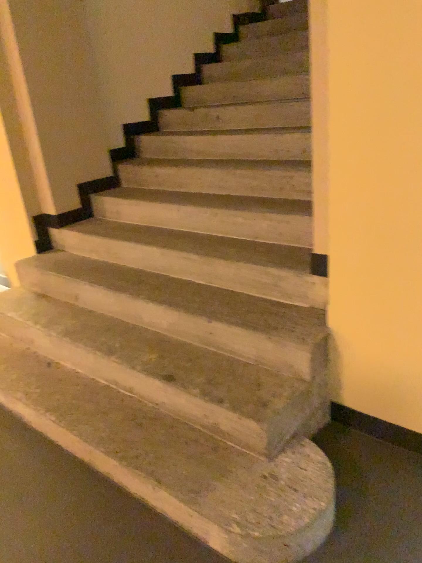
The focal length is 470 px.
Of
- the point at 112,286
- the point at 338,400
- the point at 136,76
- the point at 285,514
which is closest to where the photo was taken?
the point at 285,514

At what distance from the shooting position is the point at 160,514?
1.64 metres

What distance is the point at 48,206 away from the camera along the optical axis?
3131 mm

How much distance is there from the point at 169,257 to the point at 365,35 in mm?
1445

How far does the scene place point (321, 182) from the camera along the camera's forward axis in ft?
5.78

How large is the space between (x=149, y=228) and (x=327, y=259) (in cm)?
130

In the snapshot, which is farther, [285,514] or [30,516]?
[30,516]

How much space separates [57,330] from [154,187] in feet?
3.98

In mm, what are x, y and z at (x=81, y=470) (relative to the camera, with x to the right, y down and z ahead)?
(-523, 793, 1899)

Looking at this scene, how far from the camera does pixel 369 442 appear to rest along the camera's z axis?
6.16 ft

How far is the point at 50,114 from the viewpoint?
297 cm

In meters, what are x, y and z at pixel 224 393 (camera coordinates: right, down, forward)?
(0.05, 0.45, 1.80)

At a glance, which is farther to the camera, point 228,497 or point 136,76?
point 136,76

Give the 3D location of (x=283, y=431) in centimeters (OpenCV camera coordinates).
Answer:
(27, 58, 173)

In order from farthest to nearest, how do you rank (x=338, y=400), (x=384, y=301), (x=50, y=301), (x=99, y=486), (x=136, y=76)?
(x=136, y=76), (x=50, y=301), (x=338, y=400), (x=99, y=486), (x=384, y=301)

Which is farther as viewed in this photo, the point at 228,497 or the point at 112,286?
the point at 112,286

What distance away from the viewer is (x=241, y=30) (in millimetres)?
4441

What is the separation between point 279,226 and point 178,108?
6.39 feet

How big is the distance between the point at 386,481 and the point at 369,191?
104cm

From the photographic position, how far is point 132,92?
3.60 metres

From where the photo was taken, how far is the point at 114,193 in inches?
130

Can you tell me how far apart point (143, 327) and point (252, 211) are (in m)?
0.89

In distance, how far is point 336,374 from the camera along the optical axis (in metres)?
1.91
